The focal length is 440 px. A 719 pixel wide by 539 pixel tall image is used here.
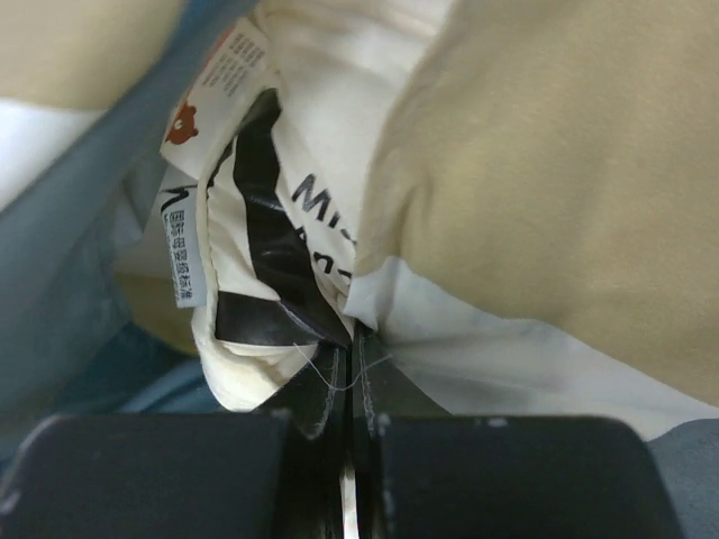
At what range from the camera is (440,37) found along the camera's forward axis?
114 millimetres

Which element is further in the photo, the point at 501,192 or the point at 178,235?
the point at 178,235

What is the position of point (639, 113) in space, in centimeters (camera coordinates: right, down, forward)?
(7.2, -4.0, 11.1)

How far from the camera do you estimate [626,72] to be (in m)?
0.109

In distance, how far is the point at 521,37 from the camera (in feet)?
0.366

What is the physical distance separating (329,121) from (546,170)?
0.060 meters

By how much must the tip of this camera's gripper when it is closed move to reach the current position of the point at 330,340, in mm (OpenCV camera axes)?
(-5, -1, -26)

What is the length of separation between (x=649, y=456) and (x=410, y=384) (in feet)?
0.199

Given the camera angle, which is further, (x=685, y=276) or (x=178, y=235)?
(x=178, y=235)

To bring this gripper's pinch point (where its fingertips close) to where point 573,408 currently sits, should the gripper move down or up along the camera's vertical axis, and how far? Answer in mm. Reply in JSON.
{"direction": "down", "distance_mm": 21}

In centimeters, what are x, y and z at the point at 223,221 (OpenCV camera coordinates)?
(-4.1, -1.5, 13.2)

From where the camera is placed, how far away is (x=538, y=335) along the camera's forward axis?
0.130m

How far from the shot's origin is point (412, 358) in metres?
0.134

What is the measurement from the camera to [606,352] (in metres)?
0.126

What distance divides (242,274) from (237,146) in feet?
0.126

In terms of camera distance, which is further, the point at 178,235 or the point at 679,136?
the point at 178,235

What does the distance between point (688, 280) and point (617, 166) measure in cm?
3.6

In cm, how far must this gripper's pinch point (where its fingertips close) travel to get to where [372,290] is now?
2.7

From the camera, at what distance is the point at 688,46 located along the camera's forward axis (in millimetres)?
105

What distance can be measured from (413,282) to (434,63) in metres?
0.060

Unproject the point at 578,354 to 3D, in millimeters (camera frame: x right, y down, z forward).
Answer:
(65, 25, 129)

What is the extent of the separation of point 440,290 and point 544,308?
0.031m

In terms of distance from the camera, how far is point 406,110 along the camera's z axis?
12.0 cm

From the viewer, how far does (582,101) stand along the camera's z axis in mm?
111

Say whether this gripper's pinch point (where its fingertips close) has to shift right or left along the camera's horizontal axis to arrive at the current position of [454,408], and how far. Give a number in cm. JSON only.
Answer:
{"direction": "right", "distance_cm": 3.2}
